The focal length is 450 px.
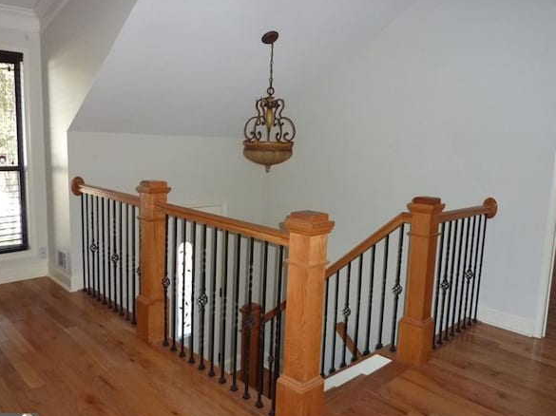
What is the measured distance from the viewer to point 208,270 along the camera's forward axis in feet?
17.2

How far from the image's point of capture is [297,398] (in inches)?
82.5

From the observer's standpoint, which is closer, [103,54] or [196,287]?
[103,54]

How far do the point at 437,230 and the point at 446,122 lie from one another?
1.27 meters

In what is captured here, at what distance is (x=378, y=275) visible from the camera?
4324mm

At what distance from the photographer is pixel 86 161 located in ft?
13.0

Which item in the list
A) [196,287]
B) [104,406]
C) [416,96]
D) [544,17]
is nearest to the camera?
[104,406]

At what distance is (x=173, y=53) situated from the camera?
11.0ft

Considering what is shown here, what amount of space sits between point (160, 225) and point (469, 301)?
253cm

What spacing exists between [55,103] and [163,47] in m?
1.36

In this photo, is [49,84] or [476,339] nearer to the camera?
[476,339]

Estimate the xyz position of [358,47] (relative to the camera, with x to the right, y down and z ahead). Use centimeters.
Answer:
(74, -148, 418)

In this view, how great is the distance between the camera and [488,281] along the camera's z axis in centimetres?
363

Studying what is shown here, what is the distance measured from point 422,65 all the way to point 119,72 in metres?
2.43

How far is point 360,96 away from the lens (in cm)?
428

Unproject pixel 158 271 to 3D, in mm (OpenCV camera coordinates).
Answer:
(-802, 423, 3035)

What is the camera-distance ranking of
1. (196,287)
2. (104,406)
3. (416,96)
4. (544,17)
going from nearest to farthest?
(104,406), (544,17), (416,96), (196,287)

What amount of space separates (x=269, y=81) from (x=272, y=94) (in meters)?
0.21

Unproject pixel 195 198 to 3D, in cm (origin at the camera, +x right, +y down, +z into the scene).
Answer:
(-89, -11, 486)

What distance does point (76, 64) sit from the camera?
357 centimetres

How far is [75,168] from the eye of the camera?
3.90m

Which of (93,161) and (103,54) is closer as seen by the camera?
(103,54)

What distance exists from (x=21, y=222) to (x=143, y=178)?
1212 millimetres
